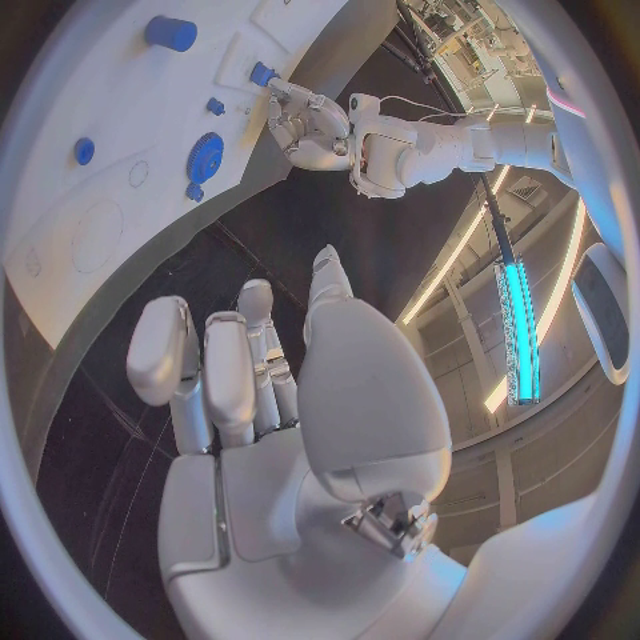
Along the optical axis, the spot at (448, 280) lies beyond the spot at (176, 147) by 226.0 centimeters.
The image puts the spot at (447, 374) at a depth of 232.0 centimeters.
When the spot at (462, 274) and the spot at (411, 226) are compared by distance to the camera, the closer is the spot at (411, 226).
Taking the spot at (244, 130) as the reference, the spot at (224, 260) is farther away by 48.7 centimeters.
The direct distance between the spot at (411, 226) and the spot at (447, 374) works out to 225.8 centimeters.
